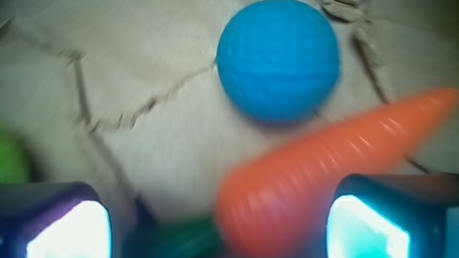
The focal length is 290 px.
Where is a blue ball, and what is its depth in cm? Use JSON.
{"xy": [278, 58], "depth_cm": 8.7}
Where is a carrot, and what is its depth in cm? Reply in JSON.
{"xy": [333, 168], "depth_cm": 8.9}
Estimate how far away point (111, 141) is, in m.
0.113
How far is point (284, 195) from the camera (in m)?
0.086
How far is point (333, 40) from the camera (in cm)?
9.1
